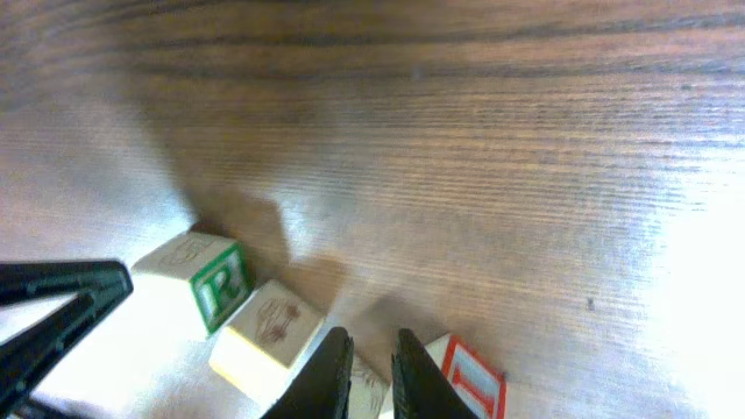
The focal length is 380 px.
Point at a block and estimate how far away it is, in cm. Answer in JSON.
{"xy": [264, 336], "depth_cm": 14.7}
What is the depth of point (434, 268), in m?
0.13
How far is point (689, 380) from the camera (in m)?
0.11
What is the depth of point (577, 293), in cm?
11.5
